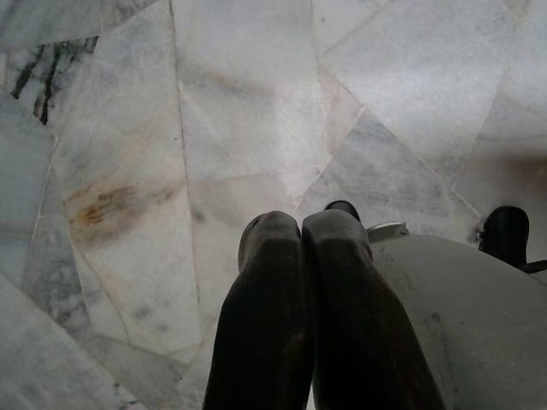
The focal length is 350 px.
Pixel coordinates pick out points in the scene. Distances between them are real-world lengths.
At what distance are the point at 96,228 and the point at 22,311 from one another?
262mm

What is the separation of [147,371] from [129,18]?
71.0 centimetres

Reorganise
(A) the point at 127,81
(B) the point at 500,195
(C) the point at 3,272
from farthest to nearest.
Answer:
(C) the point at 3,272, (A) the point at 127,81, (B) the point at 500,195

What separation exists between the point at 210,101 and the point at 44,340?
0.63m

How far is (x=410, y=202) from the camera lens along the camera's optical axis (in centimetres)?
62.1

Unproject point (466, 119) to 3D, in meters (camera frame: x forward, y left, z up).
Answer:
(0.608, -0.334, 0.149)

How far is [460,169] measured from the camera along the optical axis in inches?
24.07

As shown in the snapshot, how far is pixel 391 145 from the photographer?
622 millimetres

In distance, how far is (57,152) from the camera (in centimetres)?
70.6

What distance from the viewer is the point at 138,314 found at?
70.9cm

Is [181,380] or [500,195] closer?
[500,195]

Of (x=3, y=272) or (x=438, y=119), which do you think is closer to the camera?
(x=438, y=119)

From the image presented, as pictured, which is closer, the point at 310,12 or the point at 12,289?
the point at 310,12

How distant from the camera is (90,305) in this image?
72.3cm

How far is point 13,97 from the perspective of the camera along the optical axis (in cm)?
71.0

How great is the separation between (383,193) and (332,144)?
12.7 centimetres

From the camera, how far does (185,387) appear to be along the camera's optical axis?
710 mm

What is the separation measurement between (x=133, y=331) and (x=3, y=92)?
0.56 m

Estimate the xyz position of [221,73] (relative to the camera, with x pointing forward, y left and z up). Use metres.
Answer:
(0.652, 0.102, 0.246)

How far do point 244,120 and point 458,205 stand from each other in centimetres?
41.4

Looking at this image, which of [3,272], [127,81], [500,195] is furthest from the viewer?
[3,272]

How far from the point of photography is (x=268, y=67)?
2.103ft

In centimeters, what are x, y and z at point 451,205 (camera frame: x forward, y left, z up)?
(61.5, -31.1, -0.2)
